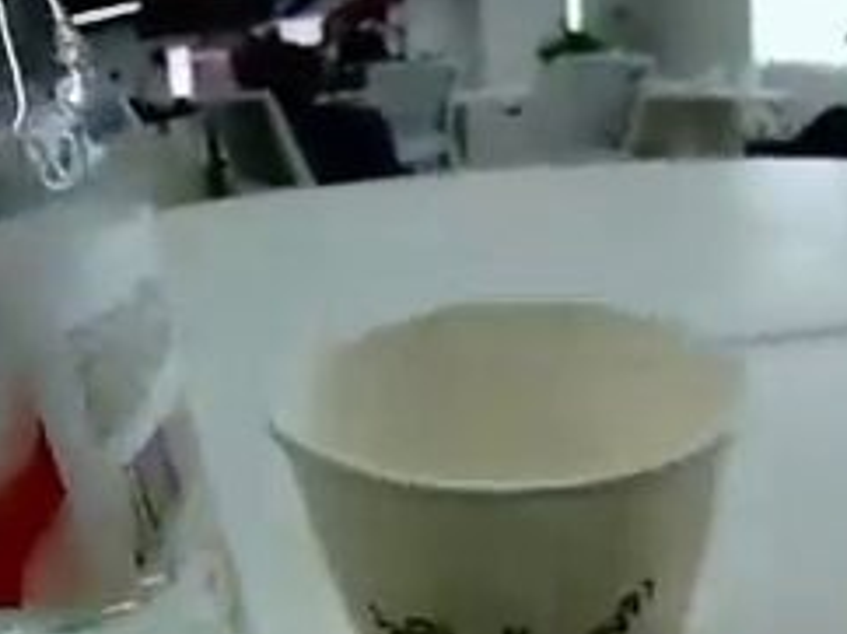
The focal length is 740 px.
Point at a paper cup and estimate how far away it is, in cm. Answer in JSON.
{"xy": [502, 460], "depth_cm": 13.5}
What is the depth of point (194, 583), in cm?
10.7
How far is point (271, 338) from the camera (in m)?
0.369
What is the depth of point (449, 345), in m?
0.134
